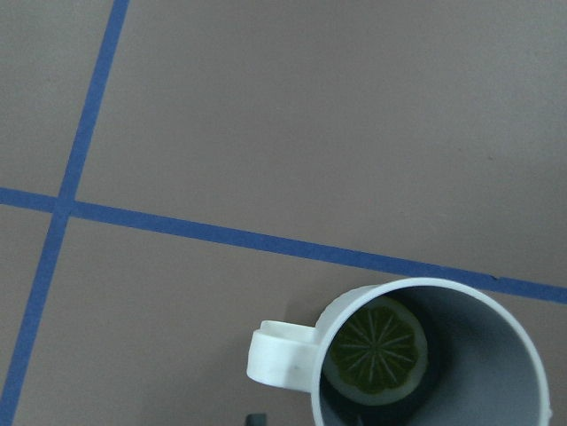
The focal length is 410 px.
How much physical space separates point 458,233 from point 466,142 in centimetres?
6.1

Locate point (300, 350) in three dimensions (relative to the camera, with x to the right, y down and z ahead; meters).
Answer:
(0.006, 0.051, 0.158)

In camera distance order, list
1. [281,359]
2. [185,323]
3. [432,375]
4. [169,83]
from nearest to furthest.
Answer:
1. [281,359]
2. [432,375]
3. [185,323]
4. [169,83]

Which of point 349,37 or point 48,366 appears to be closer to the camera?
point 48,366

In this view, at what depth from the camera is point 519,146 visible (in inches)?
10.63

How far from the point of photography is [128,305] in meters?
0.24

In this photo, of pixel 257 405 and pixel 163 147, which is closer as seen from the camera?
pixel 257 405

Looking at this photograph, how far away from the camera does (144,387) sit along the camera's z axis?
0.23 meters

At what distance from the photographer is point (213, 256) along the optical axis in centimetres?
24.9

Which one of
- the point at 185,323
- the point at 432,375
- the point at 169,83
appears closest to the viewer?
the point at 432,375

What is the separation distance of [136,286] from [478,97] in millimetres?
251

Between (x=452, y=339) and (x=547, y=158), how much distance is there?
0.479ft

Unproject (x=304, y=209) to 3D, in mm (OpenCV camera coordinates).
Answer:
(13, -4, 257)

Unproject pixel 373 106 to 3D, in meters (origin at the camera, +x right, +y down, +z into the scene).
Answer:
(0.059, -0.072, 0.271)

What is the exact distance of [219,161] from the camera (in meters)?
0.26

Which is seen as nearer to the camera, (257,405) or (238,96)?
(257,405)

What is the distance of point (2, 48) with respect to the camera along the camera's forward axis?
26.8cm

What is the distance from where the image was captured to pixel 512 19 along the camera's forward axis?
0.944 ft

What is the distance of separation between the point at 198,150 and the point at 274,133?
5.0 cm

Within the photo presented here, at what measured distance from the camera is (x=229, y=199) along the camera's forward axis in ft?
0.84

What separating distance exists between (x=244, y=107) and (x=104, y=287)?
0.460ft

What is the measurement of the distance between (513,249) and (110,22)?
0.984 ft

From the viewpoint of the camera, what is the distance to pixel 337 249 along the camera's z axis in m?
0.25
